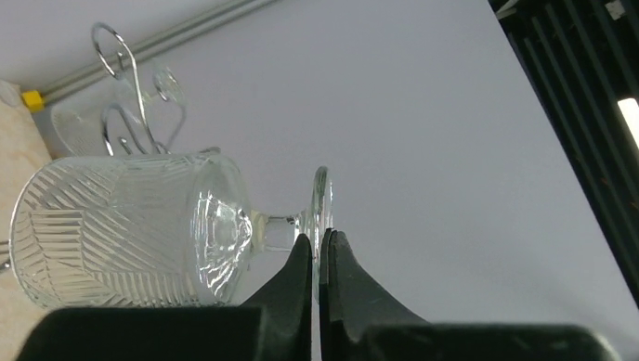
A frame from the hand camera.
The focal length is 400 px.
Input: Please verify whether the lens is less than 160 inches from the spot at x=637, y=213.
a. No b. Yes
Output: b
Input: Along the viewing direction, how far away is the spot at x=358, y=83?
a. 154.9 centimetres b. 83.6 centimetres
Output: b
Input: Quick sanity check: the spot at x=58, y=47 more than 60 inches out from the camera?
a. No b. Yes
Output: a
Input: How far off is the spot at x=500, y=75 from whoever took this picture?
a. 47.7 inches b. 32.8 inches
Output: b
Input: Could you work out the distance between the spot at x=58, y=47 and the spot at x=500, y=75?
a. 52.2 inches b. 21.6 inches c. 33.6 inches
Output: c
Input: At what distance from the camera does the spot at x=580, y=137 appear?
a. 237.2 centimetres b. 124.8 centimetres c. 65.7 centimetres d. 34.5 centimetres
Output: a
